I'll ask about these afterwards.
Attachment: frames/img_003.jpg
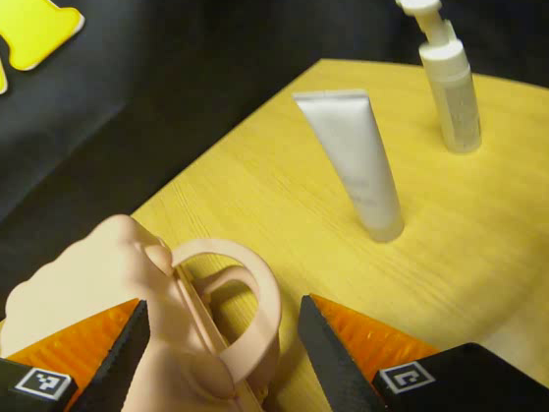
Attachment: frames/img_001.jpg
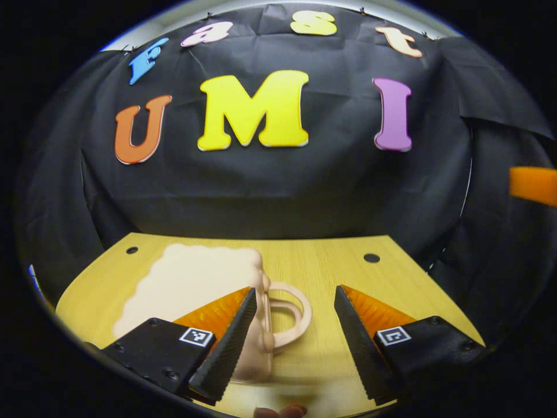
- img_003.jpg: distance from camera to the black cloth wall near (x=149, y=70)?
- Roughly 479mm
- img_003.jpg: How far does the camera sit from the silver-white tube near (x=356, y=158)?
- Roughly 196mm
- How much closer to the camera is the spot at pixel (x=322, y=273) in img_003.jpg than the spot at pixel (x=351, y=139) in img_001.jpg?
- 202mm
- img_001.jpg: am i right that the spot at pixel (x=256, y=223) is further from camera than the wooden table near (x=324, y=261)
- Yes
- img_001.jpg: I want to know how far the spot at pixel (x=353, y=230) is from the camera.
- Roughly 590mm
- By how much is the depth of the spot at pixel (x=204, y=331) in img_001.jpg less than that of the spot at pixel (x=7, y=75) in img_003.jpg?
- 280mm
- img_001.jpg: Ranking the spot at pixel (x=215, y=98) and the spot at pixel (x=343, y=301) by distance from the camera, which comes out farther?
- The spot at pixel (x=215, y=98)
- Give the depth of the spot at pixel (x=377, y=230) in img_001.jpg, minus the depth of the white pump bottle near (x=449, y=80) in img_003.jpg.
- 366mm
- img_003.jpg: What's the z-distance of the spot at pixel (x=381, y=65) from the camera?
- Roughly 484mm
